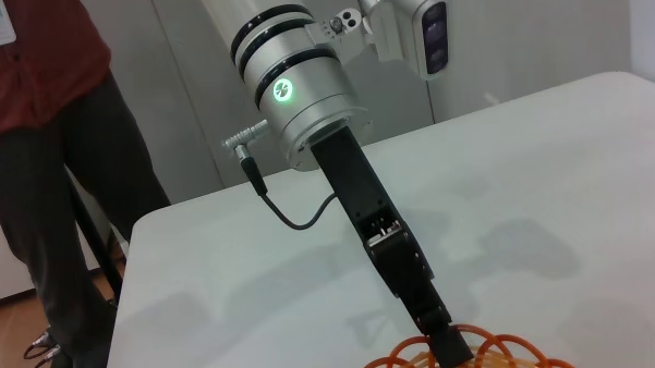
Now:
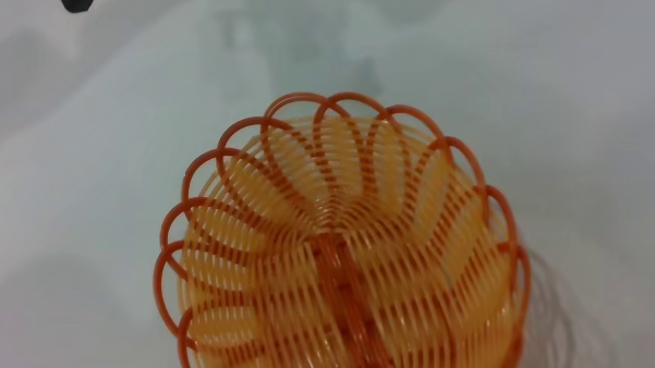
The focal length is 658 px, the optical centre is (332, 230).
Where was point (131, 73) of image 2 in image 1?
[290, 319]
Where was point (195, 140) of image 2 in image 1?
out of view
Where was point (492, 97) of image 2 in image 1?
out of view
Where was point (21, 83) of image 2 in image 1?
[196, 315]
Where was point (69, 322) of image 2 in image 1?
out of view
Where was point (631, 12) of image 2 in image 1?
out of view
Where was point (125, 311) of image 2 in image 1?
out of view
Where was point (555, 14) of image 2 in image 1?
out of view
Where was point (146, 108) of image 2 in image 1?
[299, 352]
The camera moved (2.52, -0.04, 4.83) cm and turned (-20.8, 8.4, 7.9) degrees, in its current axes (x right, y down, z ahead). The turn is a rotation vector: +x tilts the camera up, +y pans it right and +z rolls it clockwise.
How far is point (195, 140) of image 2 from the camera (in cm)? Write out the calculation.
Match in image 1: out of view, so can't triangulate
Estimated depth ≈ 40.0 cm
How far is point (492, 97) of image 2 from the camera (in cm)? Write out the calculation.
Match in image 1: out of view, so can't triangulate
Estimated depth ≈ 36.8 cm
